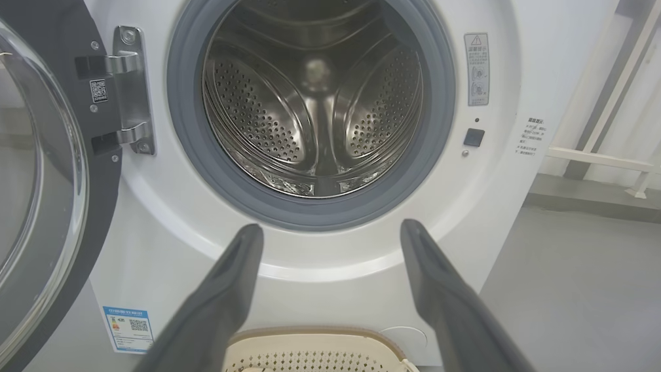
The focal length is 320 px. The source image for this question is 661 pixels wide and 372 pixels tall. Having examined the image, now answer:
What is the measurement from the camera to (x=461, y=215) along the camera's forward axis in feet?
1.427

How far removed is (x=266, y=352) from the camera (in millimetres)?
489

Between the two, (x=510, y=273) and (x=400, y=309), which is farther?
(x=510, y=273)

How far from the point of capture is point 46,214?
0.246 m

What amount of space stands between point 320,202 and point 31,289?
31.4 centimetres

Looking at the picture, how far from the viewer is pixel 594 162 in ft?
4.568

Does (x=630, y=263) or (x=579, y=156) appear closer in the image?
(x=630, y=263)

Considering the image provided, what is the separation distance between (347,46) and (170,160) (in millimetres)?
414

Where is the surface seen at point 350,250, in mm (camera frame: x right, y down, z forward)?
(31, 97, 473)

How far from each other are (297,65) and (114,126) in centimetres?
41.1

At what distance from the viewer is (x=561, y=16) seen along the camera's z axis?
0.330m

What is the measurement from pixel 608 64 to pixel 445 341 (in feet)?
5.433

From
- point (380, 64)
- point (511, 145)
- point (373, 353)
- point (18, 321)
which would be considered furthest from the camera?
point (380, 64)

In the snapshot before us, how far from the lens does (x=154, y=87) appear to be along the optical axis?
36.4 cm

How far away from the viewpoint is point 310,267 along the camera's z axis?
48.0 centimetres

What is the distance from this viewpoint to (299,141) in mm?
718

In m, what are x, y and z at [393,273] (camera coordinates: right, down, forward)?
(0.094, 0.131, 0.471)

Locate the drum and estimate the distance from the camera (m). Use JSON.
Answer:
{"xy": [315, 121], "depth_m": 0.713}
